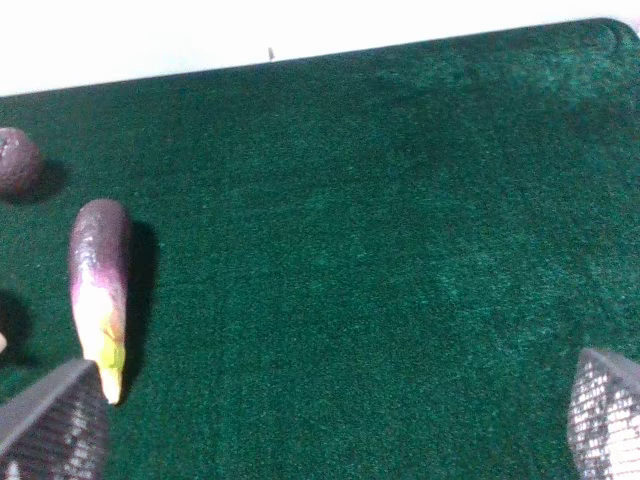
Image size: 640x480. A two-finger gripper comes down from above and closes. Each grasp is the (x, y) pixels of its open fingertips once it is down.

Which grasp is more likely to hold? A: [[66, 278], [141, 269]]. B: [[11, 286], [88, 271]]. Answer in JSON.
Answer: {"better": "A", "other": "finger_hits_object"}

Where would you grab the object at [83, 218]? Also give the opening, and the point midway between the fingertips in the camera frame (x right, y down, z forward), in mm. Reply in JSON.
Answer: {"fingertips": [[65, 306], [144, 292]], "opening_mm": 59, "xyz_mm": [-165, 44, 465]}

